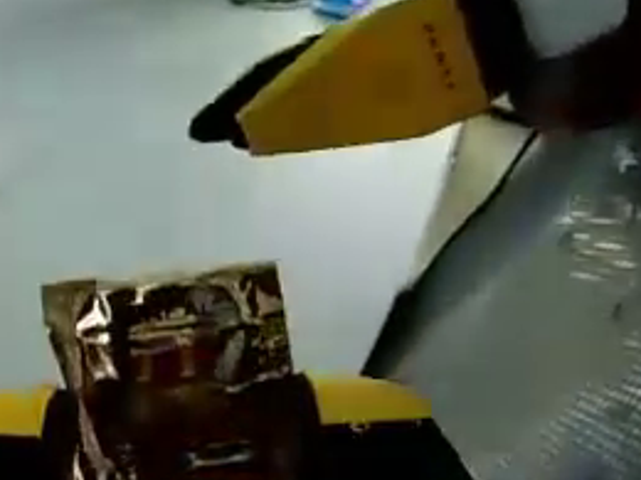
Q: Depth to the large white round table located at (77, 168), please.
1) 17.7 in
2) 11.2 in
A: 1) 17.7 in
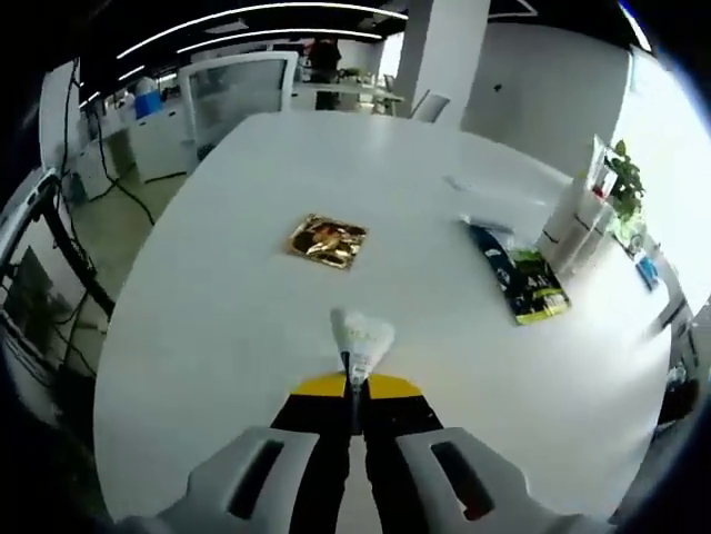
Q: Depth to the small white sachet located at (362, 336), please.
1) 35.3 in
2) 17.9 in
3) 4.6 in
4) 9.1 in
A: 3) 4.6 in
